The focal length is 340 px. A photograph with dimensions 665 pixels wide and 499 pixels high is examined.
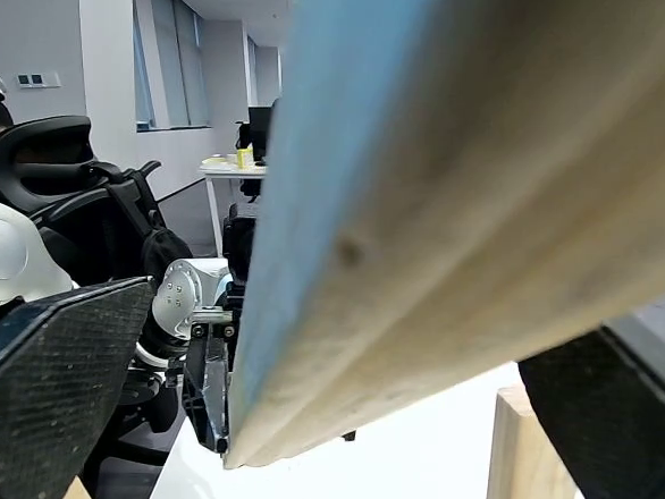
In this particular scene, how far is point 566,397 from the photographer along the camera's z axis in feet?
0.220

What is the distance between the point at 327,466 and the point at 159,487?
6.90 inches

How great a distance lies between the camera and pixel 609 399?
0.186 ft

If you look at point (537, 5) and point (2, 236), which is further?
point (2, 236)

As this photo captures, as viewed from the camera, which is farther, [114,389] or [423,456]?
[423,456]

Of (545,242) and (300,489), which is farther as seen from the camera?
(300,489)

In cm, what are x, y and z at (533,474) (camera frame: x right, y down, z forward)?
(8.5, 9.5, 14.2)

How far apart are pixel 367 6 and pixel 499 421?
17.6 centimetres

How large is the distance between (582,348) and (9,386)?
0.317 feet

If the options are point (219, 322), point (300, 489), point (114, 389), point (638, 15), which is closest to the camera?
point (638, 15)

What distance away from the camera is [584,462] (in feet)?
0.202

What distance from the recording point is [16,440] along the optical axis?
0.050 metres

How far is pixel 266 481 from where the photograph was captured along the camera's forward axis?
1.140 feet

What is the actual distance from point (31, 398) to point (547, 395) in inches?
3.80

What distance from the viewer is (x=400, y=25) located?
0.043 metres

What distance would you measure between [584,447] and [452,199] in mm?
54

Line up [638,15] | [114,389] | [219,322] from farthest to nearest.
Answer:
[219,322] → [114,389] → [638,15]

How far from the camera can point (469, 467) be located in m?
0.371

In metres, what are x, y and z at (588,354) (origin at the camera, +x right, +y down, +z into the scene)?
(0.045, 0.019, 0.062)

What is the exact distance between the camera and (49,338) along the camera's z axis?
59 mm

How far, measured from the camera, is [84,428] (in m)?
0.066

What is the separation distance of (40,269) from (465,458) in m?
0.446

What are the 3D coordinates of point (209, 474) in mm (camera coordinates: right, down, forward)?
(-131, 241, 354)
